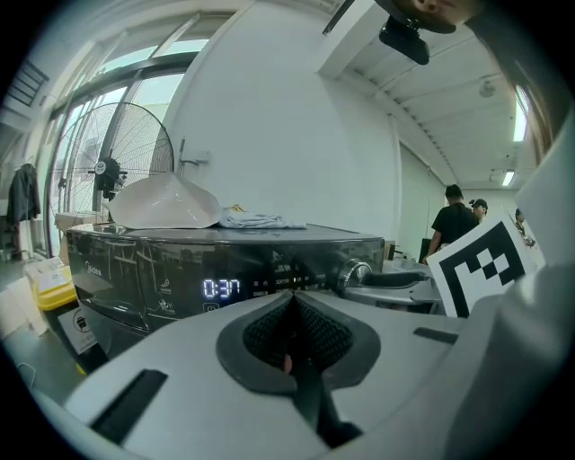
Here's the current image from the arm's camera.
Query: For the surface at column 336, row 142 and the lit display located at column 221, row 287, whose distance to the camera is larger?
Result: For the surface at column 336, row 142 versus the lit display located at column 221, row 287, the deeper object is the surface at column 336, row 142.
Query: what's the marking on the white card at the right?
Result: A black and white square fiducial-style pattern
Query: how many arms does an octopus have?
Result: An octopus has eight arms.
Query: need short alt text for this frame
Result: Fisheye gripper view of a black appliance with a lit display
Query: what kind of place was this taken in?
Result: It's a bright indoor room with white walls, a high ceiling and tall windows.
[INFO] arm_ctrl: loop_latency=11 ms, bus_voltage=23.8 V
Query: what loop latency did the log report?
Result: 11 ms
